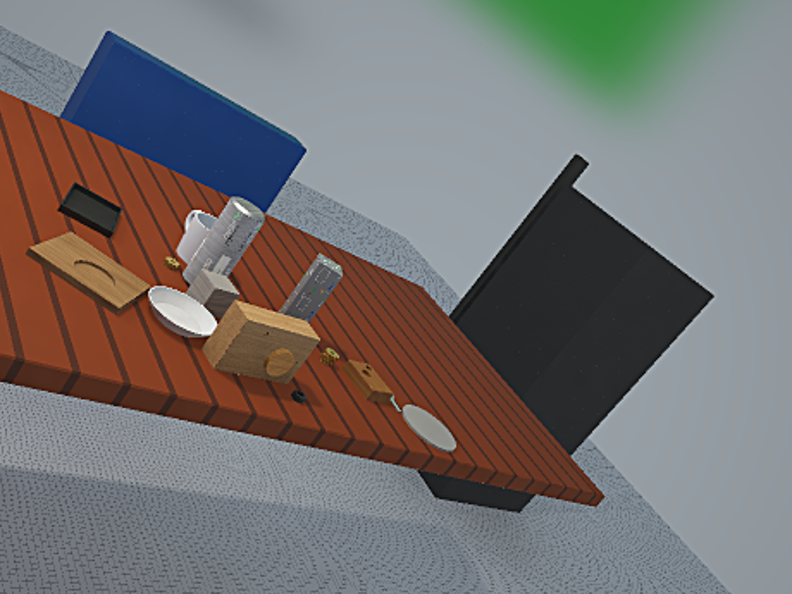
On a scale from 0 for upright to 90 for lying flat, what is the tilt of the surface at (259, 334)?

~1°

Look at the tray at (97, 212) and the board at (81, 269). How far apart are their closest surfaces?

~6.3 cm

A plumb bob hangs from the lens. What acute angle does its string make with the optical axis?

~76°

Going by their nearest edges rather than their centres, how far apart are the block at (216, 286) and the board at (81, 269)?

~6.7 cm

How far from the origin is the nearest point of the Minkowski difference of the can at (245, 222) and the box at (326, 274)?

~10.1 cm

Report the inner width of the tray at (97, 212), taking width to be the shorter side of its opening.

~6.7 cm

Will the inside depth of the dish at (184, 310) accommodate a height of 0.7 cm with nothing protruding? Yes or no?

yes

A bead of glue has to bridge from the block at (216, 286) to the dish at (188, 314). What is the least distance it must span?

~1.1 cm

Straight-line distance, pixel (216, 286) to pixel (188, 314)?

~5.0 cm

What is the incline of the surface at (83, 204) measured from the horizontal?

~1°

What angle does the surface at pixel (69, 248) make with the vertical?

~90°

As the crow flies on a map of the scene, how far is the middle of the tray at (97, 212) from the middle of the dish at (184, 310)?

~23.0 cm

